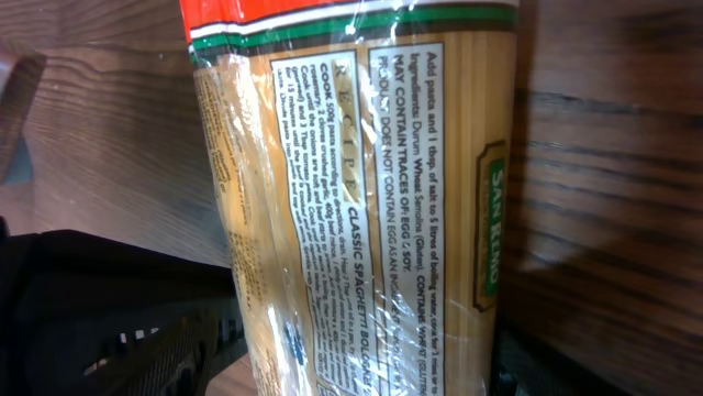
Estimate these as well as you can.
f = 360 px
<question>What's the hand-relative offset to the long packet at <355, 89>?</question>
<answer>0.00 metres right, 0.06 metres up and 0.01 metres back to reach the long packet at <355, 89>.</answer>
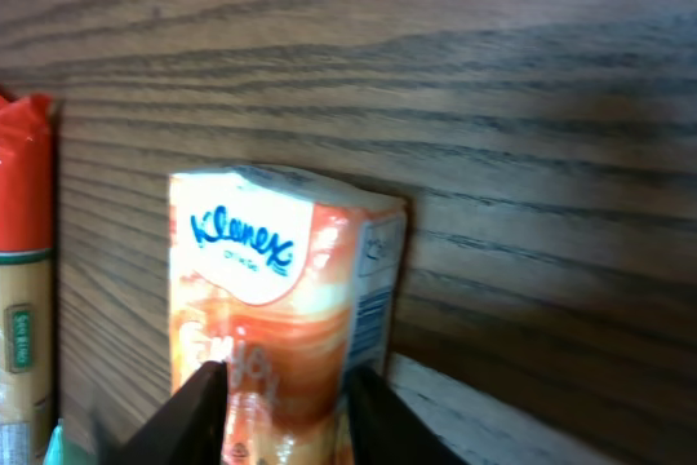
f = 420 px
<question>What's the hand-relative offset to the orange Kleenex tissue pack at <288, 239>?</question>
<answer>0.00 metres right, 0.04 metres up and 0.00 metres forward to reach the orange Kleenex tissue pack at <288, 239>.</answer>
